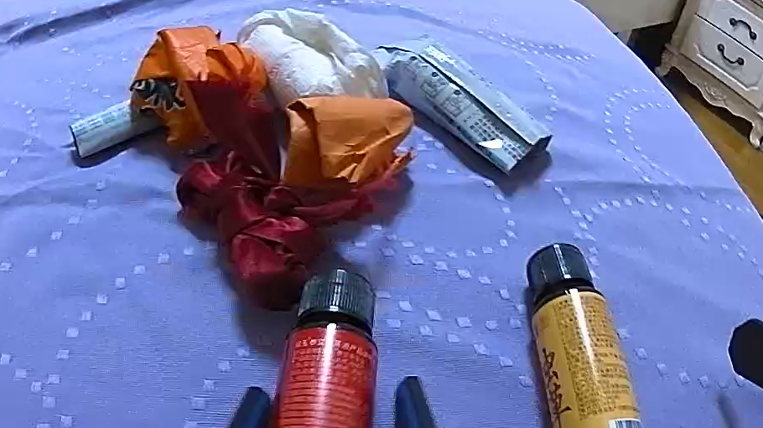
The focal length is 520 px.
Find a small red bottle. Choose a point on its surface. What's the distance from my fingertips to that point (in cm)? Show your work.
Where the fingertips would meet: pixel (327, 407), depth ≈ 13.1 cm
Small red bottle: pixel (321, 423), depth ≈ 10.4 cm
Forward = object depth − fingertip depth = 10.4 − 13.1 = -2.7 cm
Right of the fingertips ≈ -0.1 cm
Down from the fingertips ≈ -0.3 cm
Total distance = √(forward² + right² + down²) = √((-2.7)² + (-0.1)² + (-0.3)²) = 2.7 cm
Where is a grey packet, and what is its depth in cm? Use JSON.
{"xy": [464, 105], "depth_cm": 19.3}
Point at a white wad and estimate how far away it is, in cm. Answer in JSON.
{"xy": [313, 63], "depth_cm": 18.4}
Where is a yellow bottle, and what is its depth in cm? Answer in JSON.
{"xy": [581, 377], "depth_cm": 11.6}
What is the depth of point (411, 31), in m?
0.272
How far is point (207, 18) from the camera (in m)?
0.274
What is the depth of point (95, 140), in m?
0.182
